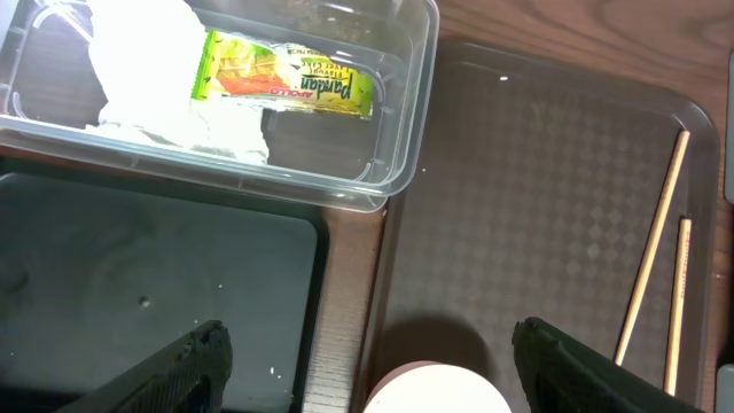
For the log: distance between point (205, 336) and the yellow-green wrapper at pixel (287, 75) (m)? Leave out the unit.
0.253

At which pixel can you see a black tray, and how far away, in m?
(150, 286), 0.291 meters

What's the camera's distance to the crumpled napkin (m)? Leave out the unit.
0.271

